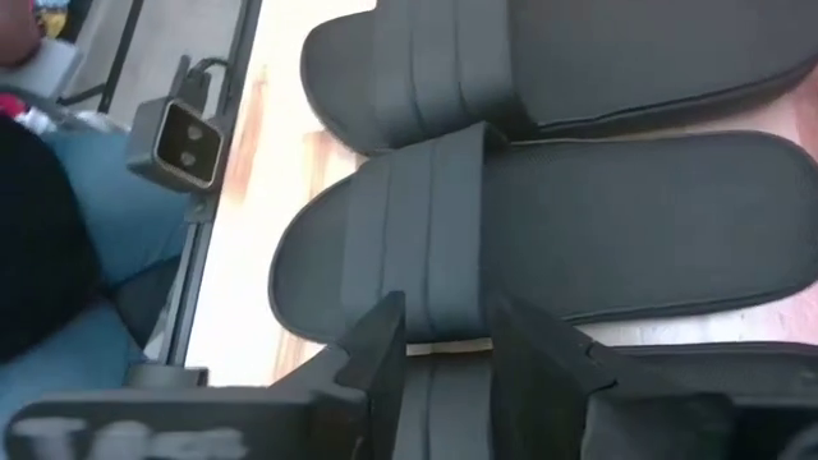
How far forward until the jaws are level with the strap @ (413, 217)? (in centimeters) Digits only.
6.4
